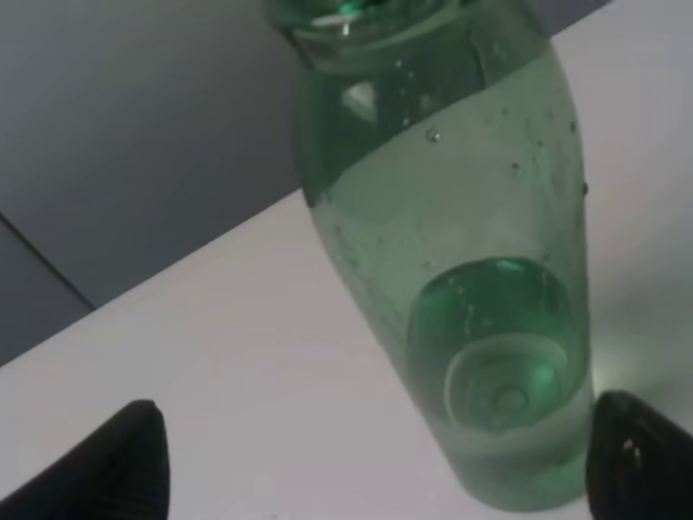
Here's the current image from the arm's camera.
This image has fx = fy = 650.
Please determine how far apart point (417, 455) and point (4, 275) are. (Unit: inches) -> approximately 13.6in
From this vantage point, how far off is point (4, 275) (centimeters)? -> approximately 46.8cm
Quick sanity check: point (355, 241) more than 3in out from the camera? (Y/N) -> Y
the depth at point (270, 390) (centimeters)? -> approximately 30.8cm
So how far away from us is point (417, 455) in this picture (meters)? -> approximately 0.264m
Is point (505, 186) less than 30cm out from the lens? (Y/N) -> Y
